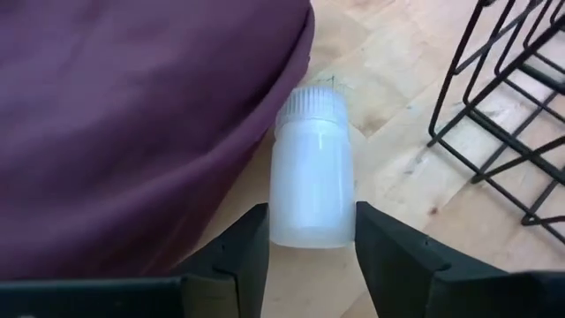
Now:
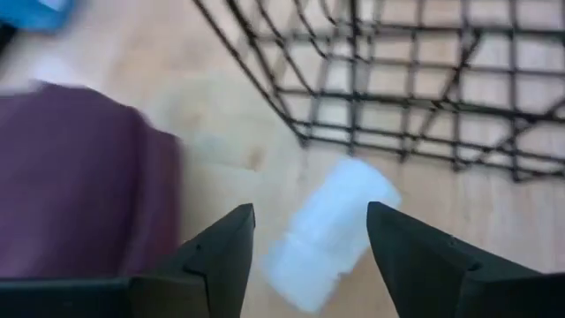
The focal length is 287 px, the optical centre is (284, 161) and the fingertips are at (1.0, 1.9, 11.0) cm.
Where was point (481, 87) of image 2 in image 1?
out of view
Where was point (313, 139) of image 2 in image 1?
[442, 144]
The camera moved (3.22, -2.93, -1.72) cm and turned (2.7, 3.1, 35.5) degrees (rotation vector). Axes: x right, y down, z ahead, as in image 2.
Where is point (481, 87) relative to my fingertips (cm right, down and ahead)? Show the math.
In image 1: out of view, so can't triangulate
Depth by eye ≈ 15.7 cm
Right of the camera = (x - centre x) × depth / focal length = (481 - 284) × 15.7 / 287 = 10.8 cm
Down from the camera = (y - centre y) × depth / focal length = (87 - 161) × 15.7 / 287 = -4.0 cm
From the fingertips = (right, down, depth) - fingertips = (10.8, -4.0, 15.7) - (1.0, 1.9, 11.0) = (9.8, -5.9, 4.7) cm
If I closed now, would that point be between the fingertips? no
